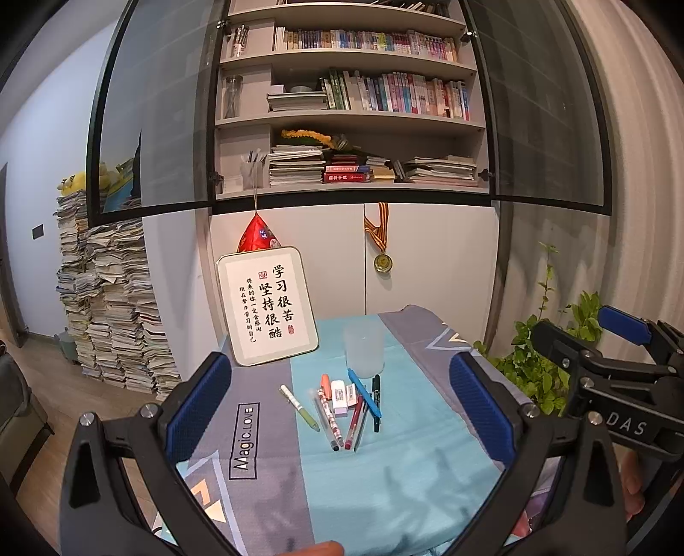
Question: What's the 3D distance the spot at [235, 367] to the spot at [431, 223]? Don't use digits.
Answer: Seventy-four centimetres.

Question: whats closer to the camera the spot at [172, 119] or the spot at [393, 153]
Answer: The spot at [172, 119].

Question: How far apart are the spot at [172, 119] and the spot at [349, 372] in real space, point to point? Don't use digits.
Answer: Ninety centimetres.

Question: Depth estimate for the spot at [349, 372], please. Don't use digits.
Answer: Forty-seven centimetres.

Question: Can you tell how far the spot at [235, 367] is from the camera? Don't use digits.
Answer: Fifty centimetres.

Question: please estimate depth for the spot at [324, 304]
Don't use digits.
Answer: Ninety-one centimetres.

